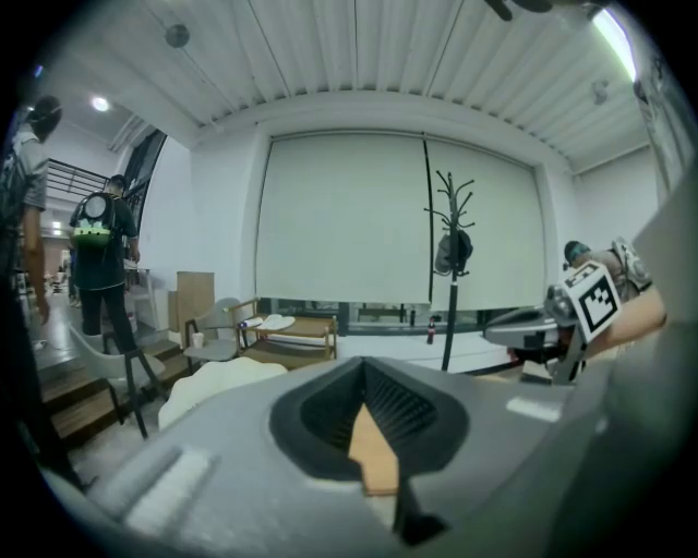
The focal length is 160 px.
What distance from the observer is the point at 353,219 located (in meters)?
1.488

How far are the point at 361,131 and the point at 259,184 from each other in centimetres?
122.4

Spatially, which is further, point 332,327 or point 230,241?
point 230,241

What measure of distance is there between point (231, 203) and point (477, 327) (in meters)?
2.903

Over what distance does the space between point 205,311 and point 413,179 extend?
8.144 ft

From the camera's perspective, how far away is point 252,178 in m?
1.332

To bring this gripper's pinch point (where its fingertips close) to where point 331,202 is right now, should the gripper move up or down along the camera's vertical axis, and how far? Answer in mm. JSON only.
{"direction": "up", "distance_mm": 750}

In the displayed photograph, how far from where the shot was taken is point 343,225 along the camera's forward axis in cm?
149.1

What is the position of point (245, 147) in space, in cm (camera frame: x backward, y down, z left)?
(-127.9, -134.3, 117.5)

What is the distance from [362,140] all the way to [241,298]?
2000 mm

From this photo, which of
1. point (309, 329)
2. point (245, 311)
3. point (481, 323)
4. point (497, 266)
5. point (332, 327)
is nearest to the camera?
point (309, 329)

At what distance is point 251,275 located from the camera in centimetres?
145.3

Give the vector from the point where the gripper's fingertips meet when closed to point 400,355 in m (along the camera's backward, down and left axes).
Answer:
(-1.192, 0.640, -0.360)

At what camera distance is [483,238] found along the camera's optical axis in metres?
1.450

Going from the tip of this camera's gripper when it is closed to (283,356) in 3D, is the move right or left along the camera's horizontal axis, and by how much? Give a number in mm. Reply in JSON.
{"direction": "left", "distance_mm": 531}

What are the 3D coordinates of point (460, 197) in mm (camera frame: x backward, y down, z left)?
(-1441, -792, -1056)

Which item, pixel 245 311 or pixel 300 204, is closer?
pixel 245 311

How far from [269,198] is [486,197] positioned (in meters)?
2.325

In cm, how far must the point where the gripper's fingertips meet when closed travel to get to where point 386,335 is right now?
162.1

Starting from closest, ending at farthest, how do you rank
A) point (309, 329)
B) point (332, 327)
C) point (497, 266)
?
point (309, 329)
point (332, 327)
point (497, 266)

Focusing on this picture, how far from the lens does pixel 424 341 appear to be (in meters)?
1.456

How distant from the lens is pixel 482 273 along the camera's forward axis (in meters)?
1.459

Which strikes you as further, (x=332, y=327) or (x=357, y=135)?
(x=357, y=135)

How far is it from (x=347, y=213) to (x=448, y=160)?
126.9cm

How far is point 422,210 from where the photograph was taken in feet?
4.817

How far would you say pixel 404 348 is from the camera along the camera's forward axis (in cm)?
136.1

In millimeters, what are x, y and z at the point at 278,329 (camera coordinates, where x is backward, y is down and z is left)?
(-938, 341, 489)
